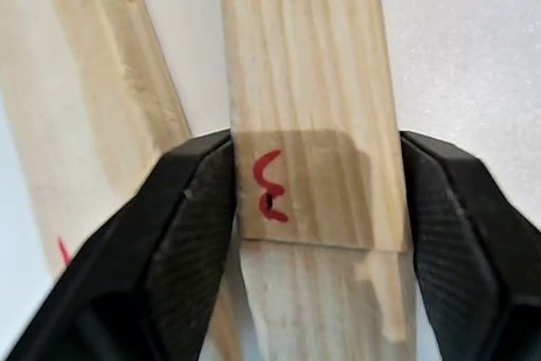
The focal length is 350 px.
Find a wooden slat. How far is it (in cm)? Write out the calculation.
Pixel: (325, 228)
Endpoints: (233, 118), (392, 106)
Size in the image = sqrt((392 - 233)^2 + (118 - 106)^2) = 159 px
True size ≈ 3.9 cm
Distance = focal length * true size / size in the image = 350 * 3.9 / 159 = 8.6 cm
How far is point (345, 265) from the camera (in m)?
0.08
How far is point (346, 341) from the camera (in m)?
0.09
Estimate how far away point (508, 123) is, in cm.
9.1
